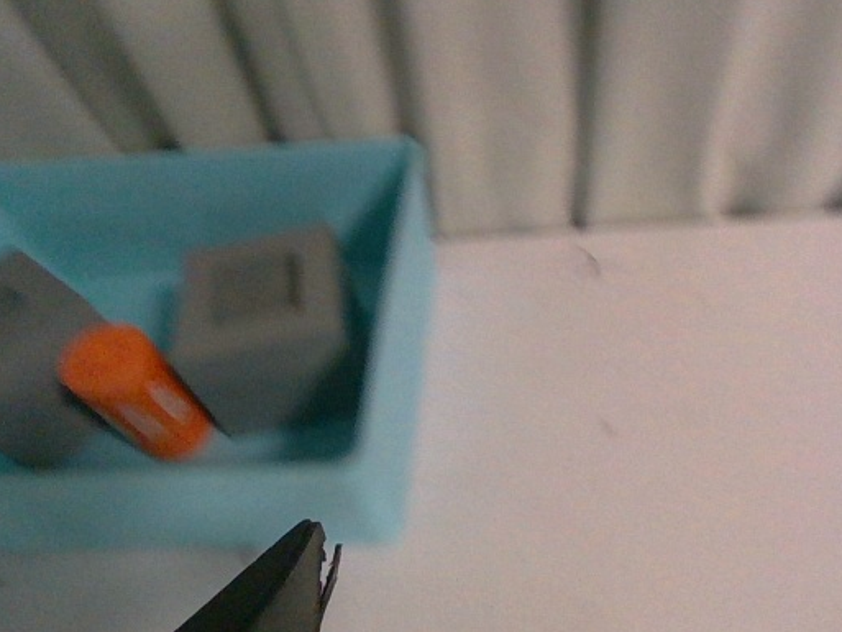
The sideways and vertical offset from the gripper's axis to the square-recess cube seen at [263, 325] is 147mm to the left and 88mm down.
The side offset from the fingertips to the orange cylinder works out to 227mm to the left.
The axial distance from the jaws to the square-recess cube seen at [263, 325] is 255mm.
